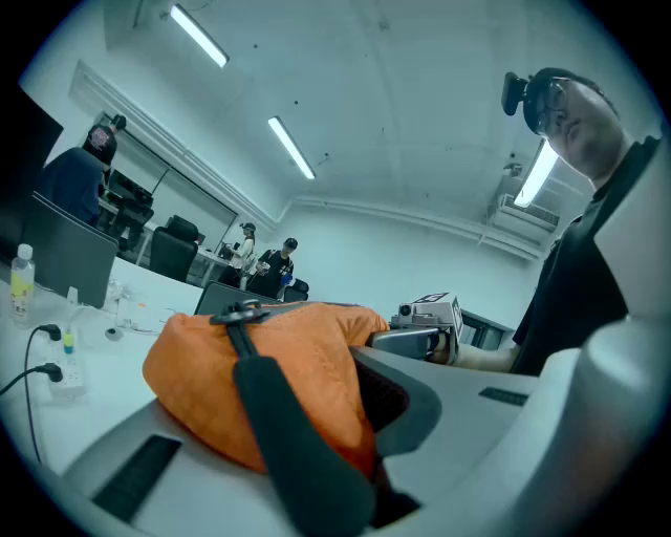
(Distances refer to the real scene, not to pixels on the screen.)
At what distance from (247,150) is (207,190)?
114.5 centimetres

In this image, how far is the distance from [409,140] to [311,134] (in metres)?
1.55

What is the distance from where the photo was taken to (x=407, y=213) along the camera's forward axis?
242.1 cm

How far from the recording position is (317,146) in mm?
2341

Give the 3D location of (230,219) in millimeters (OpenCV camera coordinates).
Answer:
(-2414, -1127, 3172)

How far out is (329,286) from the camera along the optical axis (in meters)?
2.62

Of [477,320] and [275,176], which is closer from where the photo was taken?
[477,320]

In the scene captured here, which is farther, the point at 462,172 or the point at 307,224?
the point at 307,224

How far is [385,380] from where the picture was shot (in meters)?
0.07

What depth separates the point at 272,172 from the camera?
2944 mm

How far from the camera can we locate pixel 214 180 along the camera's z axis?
231.0 cm

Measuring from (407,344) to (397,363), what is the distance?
0.10m

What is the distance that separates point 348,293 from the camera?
8.167ft

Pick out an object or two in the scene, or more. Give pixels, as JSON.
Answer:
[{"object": "black strap", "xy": [298, 446]}]

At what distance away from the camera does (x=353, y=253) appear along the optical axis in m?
2.69

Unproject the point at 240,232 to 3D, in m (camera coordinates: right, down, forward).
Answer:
(-2.171, -0.836, 3.279)

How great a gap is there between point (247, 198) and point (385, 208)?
2564mm

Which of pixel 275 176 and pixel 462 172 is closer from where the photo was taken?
pixel 462 172
